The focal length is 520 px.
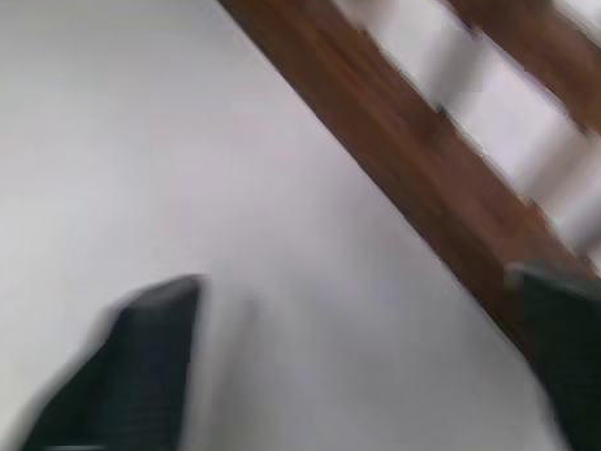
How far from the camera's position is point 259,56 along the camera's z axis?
0.20 metres

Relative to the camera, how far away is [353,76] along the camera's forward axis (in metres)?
0.17

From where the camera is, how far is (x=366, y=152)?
0.561ft

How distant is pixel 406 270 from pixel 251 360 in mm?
56

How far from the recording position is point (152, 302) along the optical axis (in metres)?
0.08

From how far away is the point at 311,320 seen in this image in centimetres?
13.6

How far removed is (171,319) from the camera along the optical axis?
8.1 centimetres

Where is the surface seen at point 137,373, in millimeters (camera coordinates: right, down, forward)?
(-22, 20, 67)

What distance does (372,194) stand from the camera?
0.17 meters

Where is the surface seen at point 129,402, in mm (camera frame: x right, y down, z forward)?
(-22, 23, 64)

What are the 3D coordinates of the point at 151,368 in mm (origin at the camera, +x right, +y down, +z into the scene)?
(-21, 20, 72)

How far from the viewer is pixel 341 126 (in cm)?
17.6

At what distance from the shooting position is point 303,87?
0.604 ft
